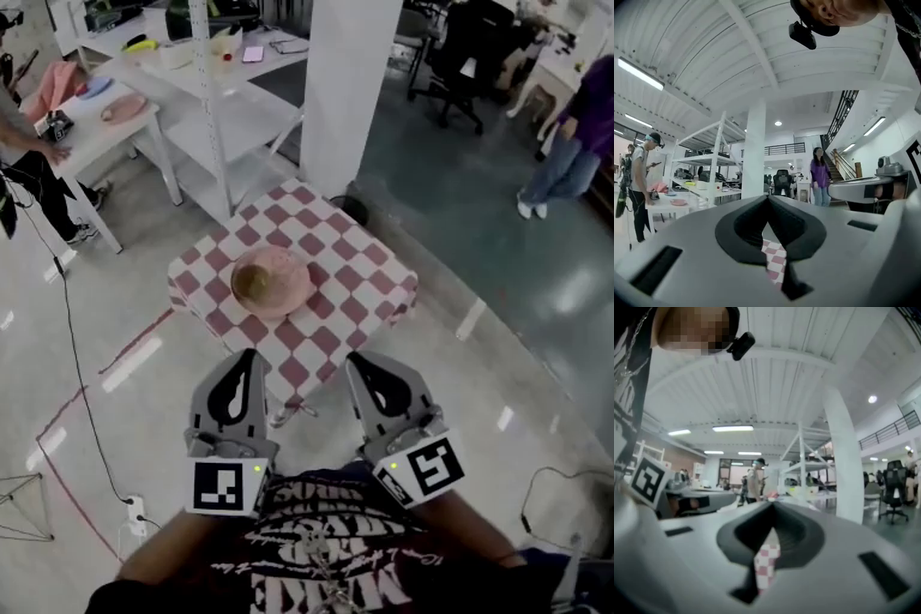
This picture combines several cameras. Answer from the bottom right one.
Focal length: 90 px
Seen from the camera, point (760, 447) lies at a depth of 4661 mm.
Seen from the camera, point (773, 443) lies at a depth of 4323 mm.
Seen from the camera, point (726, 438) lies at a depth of 3904 mm.
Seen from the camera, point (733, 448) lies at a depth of 4623 mm.
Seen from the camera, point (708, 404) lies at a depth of 1842 mm.
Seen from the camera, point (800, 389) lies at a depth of 1427 mm.
